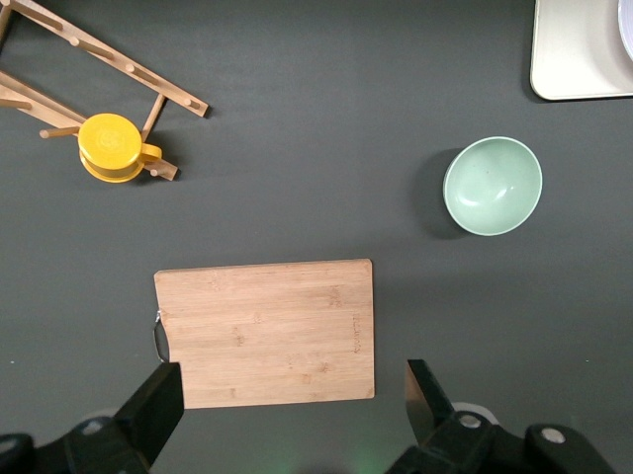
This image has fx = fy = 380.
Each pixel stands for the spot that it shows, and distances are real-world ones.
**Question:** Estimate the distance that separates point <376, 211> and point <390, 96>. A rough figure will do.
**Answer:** 17 cm

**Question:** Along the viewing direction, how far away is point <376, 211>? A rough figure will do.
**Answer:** 58 cm

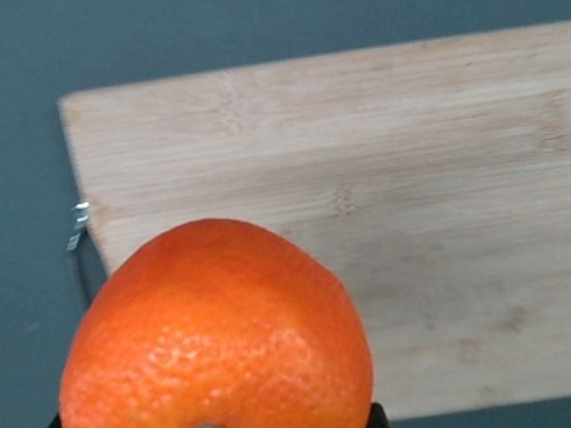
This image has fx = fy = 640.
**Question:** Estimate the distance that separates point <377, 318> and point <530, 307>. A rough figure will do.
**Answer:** 10 cm

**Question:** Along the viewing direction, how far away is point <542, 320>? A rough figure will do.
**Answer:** 41 cm

